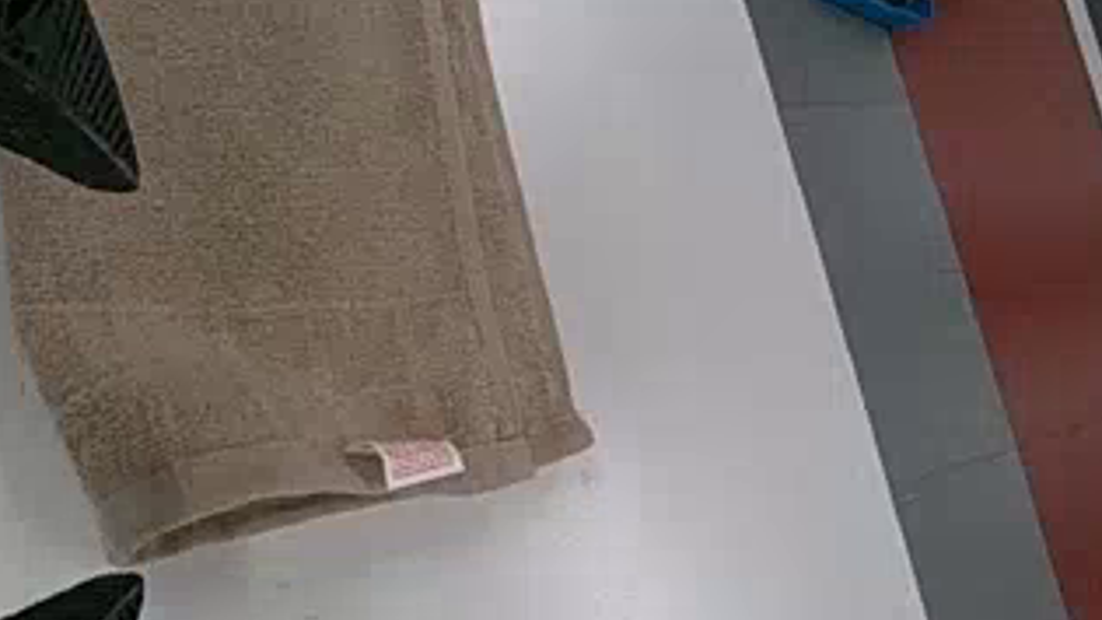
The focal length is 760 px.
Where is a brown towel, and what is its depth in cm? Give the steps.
Pixel: (285, 310)
Opposite edges: (10, 283), (514, 179)
Size in the image = √((514 - 10)² + (283 - 179)²) = 515 px
Physical size ≈ 17.4 cm
Distance from the camera = focal length × physical size / size in the image = 760 × 17.4 / 515 = 25.7 cm
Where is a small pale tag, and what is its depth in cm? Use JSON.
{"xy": [421, 460], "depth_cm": 22.8}
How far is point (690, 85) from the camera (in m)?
0.344
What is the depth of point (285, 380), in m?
0.238
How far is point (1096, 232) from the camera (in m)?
2.021
